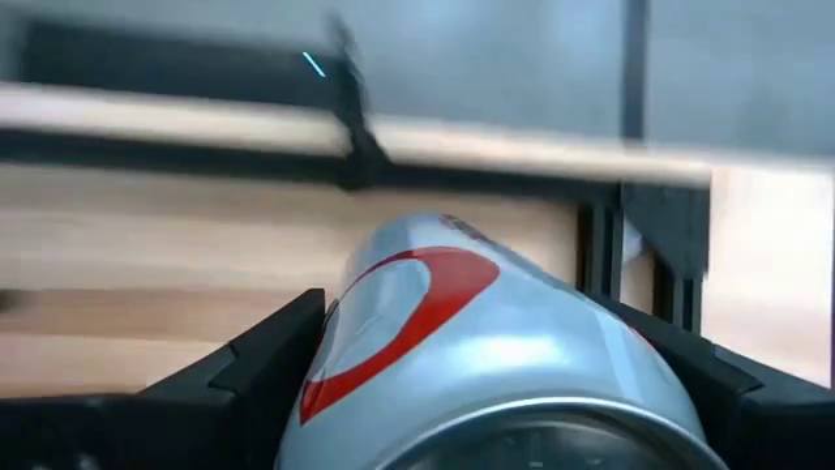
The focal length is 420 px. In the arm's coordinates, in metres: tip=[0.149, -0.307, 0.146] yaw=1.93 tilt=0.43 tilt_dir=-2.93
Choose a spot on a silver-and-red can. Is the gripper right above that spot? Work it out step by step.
Silver-and-red can: at (483, 341)
Where the gripper would land: (466, 306)
Gap right in the image ~ -0.005 m (measured parallel to the ground, though from here the point appears right of the landing spot)
Gap up in the image ~ 0.000 m
Image right, in the arm's axes = (cos(yaw), sin(yaw)) = (cos(1.93), sin(1.93)) = (-0.352, 0.936)
Image up, in the arm's axes = (-sin(yaw), cos(yaw)) = (-0.936, -0.352)
Move = gap right * image right + gap up * image up = -0.005 * (-0.352, 0.936) + 0.000 * (-0.936, -0.352) = (0.002, -0.005) m
New position = tip + move = (0.149, -0.307) + (0.002, -0.005) = (0.151, -0.312) m
Distance to move = sqrt(0.002**2 + (-0.005)**2) = 0.005 m
Lined up (within 0.02 m)? 0.005 < 0.02, so yes
